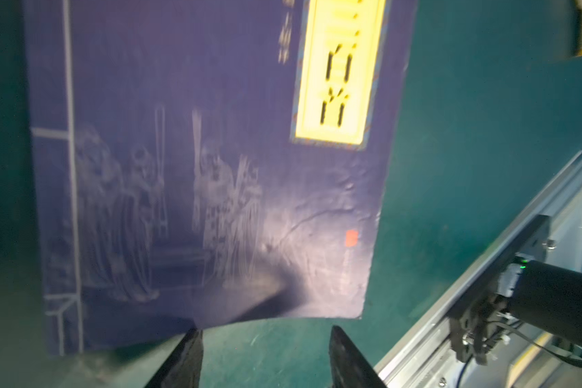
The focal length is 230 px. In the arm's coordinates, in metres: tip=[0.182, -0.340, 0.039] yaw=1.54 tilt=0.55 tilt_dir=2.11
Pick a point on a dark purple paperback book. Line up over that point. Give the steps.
Dark purple paperback book: at (190, 155)
Where the gripper would land: (264, 317)
Error right in the image ≈ -0.026 m
Error up in the image ≈ 0.064 m
Image right, in the arm's axes = (cos(yaw), sin(yaw)) = (cos(1.54), sin(1.54)) = (0.031, 1.000)
Image up, in the arm's axes = (-sin(yaw), cos(yaw)) = (-1.000, 0.031)
Move = error right × image right + error up × image up = -0.026 × (0.031, 1.000) + 0.064 × (-1.000, 0.031) = (-0.065, -0.024) m
Goal = tip + move = (0.182, -0.340) + (-0.065, -0.024) = (0.117, -0.364) m
Distance to move = √((-0.065)² + (-0.024)²) = 0.069 m
Lined up to begin with (within 0.02 m)? 0.069 ≥ 0.02, so no
